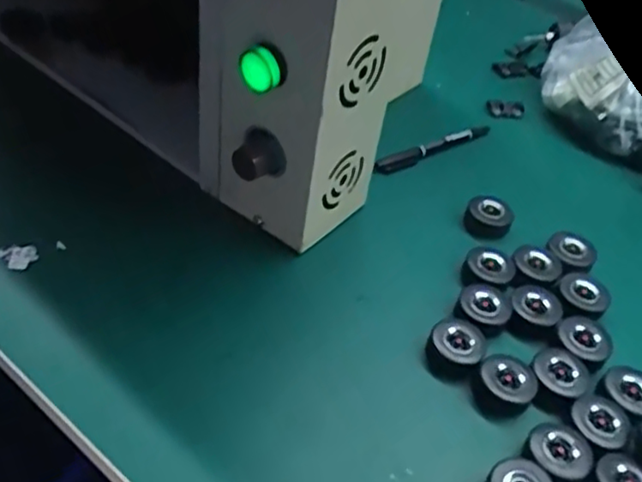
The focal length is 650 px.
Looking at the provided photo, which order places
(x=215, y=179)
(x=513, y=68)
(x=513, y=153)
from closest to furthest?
(x=215, y=179), (x=513, y=153), (x=513, y=68)

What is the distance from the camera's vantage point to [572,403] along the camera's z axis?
0.412m

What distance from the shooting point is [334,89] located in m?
0.404

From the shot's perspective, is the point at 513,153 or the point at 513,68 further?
the point at 513,68

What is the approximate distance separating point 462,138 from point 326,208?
205 millimetres

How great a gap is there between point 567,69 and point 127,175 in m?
0.453

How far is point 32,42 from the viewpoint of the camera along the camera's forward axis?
24.59 inches

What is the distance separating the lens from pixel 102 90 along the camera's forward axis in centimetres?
70.3

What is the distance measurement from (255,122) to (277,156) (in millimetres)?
28

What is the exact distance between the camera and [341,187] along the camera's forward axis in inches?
19.19

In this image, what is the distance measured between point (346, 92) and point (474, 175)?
0.223m

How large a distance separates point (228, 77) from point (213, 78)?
1.6cm

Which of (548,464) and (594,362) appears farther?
(594,362)

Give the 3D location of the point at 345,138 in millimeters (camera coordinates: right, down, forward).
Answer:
(17, -71, 454)

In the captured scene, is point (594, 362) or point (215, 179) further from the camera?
point (215, 179)

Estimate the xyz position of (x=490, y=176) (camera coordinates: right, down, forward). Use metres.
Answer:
(0.157, -0.060, 0.607)

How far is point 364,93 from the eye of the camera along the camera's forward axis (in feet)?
1.446

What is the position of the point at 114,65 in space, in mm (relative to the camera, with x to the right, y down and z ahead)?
(-215, -182, 680)

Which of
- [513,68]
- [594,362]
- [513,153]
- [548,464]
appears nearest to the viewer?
[548,464]

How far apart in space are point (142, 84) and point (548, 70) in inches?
16.96

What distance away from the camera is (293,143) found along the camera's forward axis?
1.432ft

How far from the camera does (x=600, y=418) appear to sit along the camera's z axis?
1.329 feet

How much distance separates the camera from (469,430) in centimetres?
40.7
